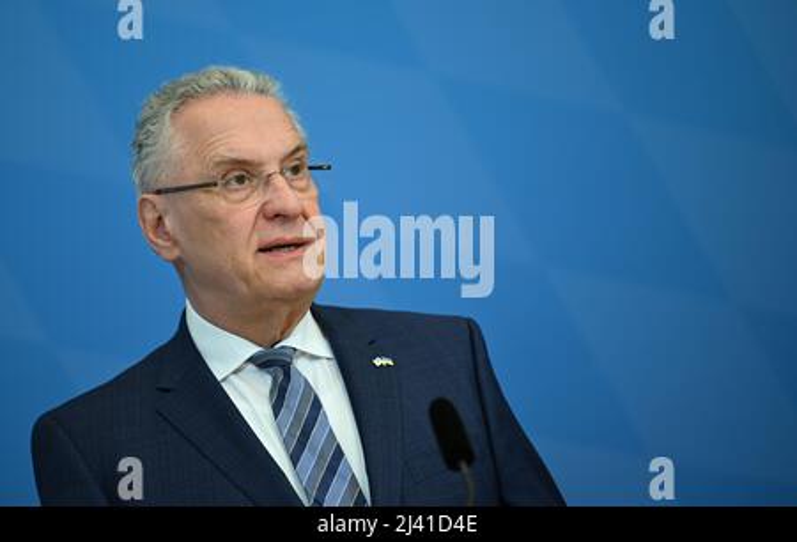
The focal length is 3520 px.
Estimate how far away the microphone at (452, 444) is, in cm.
310.5
